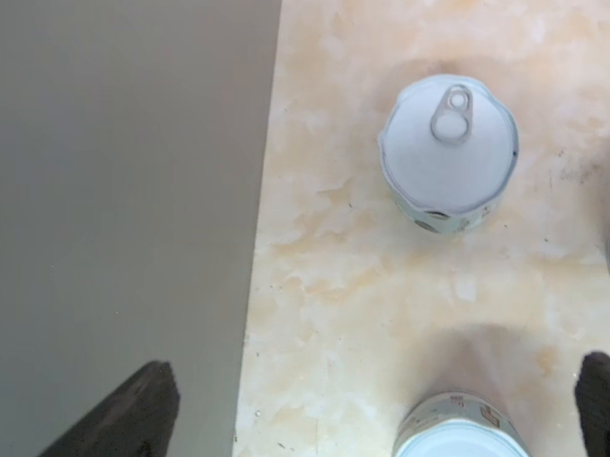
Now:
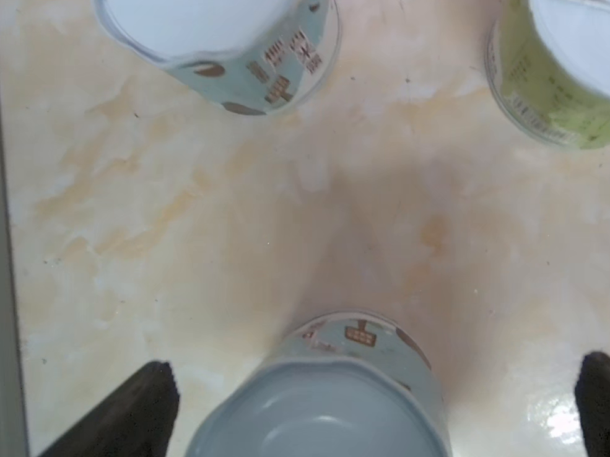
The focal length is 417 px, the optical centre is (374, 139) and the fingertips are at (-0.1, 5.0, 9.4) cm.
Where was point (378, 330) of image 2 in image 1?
[499, 417]
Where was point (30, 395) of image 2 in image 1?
[244, 375]
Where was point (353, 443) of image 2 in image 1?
out of view
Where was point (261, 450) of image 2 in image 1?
out of view
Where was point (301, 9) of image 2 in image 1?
[499, 190]
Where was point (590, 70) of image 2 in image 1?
out of view
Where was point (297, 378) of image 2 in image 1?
[467, 432]
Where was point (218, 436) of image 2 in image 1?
[410, 454]
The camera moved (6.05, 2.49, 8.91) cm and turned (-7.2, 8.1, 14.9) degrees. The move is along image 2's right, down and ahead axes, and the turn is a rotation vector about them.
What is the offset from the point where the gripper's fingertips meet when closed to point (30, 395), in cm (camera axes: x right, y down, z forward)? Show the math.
Match in image 1: (244, 375)
Lens distortion: small
Corrected for the turn = (244, 375) rotated by (7.2, -8.1, -14.9) degrees = (246, 351)
Parallax in x = 246 − 30 = 216 px
Pixels from centre = 246 − 374 = -128 px
Depth = (focal length × move right − pixels from centre × move ahead) ÷ parallax = (417 × 6.05 − (-128) × 8.91) ÷ 216 = (2522.85 − (-1140.48)) ÷ 216 = 3663.33 ÷ 216 = 17.0 cm
Right of the camera ≈ -14.0 cm
Down from the camera ≈ 9.8 cm
Offset = (right, down, depth) − fingertips = (-14.0, 9.8, 17.0) − (-0.1, 5.0, 9.4) = (-13.9, 4.8, 7.6) cm
Between the fingers? no
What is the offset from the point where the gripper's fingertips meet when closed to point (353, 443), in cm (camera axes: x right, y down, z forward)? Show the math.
Match in image 1: out of view, so can't triangulate
Estimated depth ≈ 10.6 cm
Right of the camera ≈ -0.5 cm
Down from the camera ≈ 7.3 cm
Offset = (right, down, depth) − fingertips = (-0.5, 7.3, 10.6) − (-0.1, 5.0, 9.4) = (-0.4, 2.3, 1.2) cm
Between the fingers? no
